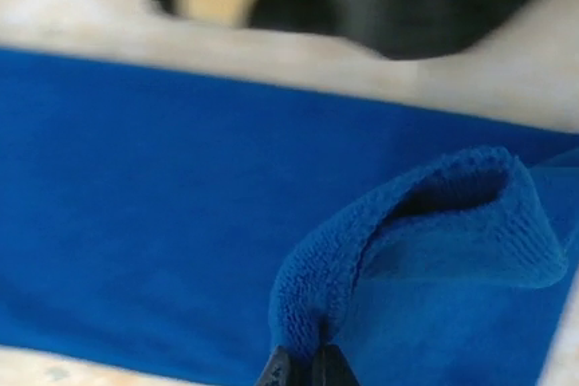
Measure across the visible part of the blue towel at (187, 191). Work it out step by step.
True span ≈ 14.9 cm
Edge pixels: (158, 372), (206, 77)
Apparent span = √((206 - 158)² + (372 - 77)²) = 299 px
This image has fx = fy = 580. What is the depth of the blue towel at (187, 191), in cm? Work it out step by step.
Depth = focal length × true span / apparent span = 580 × 14.9 / 299 = 28.9 cm
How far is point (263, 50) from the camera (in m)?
0.268
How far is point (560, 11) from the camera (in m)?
0.254
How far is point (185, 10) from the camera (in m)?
0.262
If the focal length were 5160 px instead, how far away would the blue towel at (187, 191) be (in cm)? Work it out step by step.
Depth = focal length × true span / apparent span = 5160 × 14.9 / 299 = 257.1 cm
